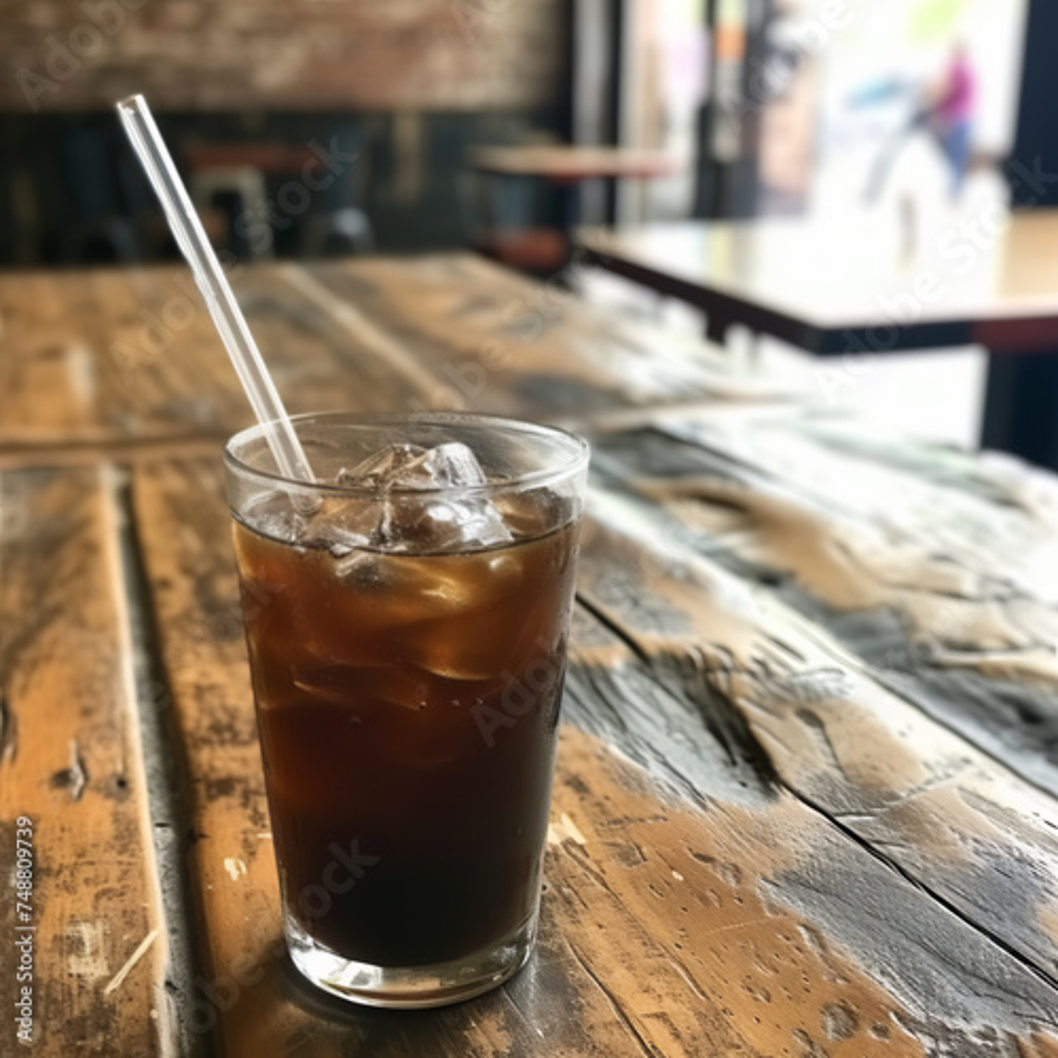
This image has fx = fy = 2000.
Can you tell if the glass of iced coffee @ x=407, y=688 is more than 900 millimeters away from the camera? Answer: no
Can you tell if the ice cube @ x=426, y=511 is more than 900 millimeters away from the camera? Answer: no
Can you tell if the clear plastic straw @ x=214, y=286 is more than 210 millimeters away from the camera? Answer: yes
